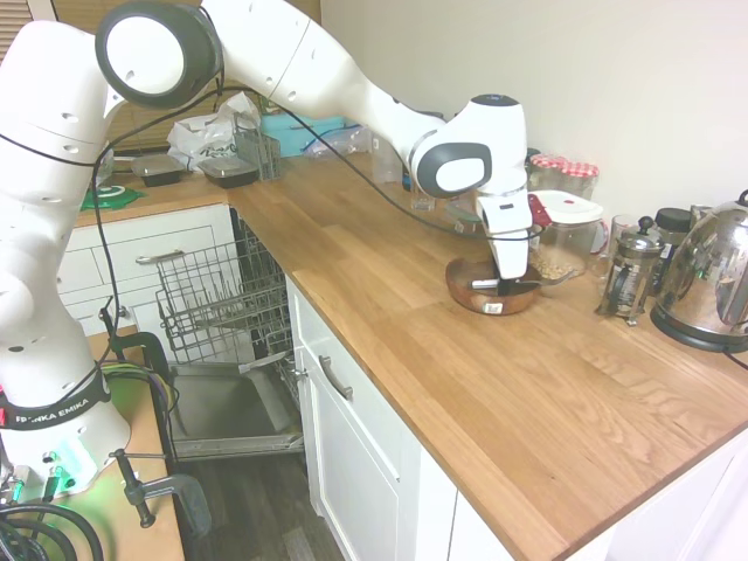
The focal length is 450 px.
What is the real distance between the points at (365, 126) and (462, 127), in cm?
15.7
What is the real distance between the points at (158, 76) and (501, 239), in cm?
48.2
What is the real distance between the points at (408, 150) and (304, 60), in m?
0.222
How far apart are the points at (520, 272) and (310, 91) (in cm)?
39.8
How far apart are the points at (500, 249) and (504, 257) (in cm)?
1.4
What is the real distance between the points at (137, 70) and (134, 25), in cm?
4.0
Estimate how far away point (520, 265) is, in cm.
68.6
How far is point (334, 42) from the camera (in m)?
0.548
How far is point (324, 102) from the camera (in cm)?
56.4
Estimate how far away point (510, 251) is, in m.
0.676
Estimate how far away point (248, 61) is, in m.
0.518
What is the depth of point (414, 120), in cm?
71.6
